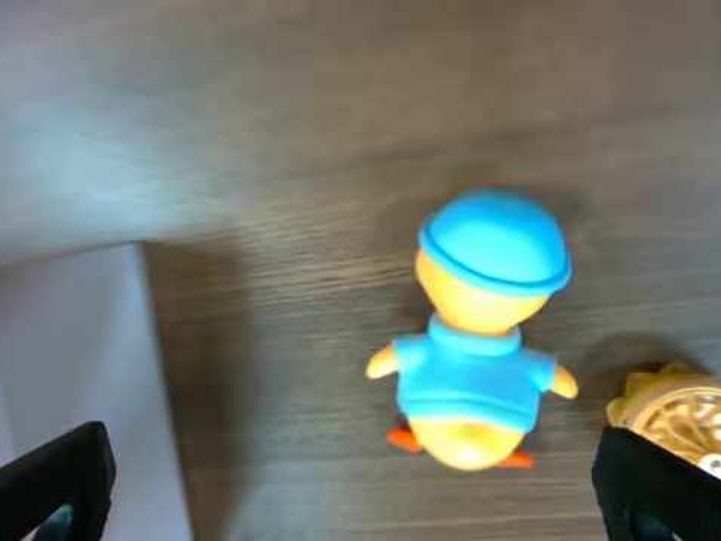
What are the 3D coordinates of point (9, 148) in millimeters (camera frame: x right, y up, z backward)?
(-172, 60, -236)

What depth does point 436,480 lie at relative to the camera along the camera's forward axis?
0.755 feet

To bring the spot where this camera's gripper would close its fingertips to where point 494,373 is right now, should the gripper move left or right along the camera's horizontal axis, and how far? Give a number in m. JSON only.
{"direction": "right", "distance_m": 0.049}

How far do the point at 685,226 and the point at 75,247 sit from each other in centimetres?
27.4

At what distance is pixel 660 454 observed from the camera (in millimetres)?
78

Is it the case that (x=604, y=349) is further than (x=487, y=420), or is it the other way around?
(x=604, y=349)

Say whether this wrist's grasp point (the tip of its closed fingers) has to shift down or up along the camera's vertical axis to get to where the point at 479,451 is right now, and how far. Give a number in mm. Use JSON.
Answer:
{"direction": "down", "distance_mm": 30}

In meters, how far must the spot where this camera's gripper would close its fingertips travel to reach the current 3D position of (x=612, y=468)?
0.047

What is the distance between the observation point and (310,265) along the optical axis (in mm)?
222

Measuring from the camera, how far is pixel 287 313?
0.227 metres

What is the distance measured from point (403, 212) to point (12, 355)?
17.8 centimetres

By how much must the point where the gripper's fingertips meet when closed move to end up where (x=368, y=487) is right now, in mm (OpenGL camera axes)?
(5, -71, -141)

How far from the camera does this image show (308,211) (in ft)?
0.713

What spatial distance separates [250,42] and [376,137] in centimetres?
6.8

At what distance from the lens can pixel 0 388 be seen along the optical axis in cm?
20.3

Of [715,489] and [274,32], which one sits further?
[274,32]

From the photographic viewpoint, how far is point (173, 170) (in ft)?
0.736

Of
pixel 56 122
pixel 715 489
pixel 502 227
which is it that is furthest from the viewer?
pixel 56 122

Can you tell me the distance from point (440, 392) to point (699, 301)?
0.116 meters

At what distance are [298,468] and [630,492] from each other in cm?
18.5

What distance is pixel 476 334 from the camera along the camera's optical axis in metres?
0.180

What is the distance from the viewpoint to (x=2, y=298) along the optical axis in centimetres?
20.9

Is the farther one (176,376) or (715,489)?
(176,376)

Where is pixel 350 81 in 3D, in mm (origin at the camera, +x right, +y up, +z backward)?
(-4, 80, -205)

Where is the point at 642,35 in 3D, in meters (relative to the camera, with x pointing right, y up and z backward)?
(0.108, 0.090, -0.185)

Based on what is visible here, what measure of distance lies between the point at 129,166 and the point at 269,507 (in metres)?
0.182

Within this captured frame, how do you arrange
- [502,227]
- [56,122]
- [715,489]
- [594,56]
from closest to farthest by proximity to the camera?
1. [715,489]
2. [502,227]
3. [594,56]
4. [56,122]
